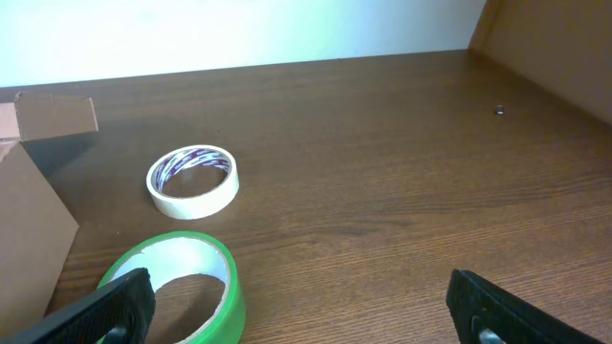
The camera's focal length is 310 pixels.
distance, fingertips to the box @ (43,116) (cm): 31.0
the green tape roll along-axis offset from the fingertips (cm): 11.6
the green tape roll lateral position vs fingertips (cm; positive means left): 9.7
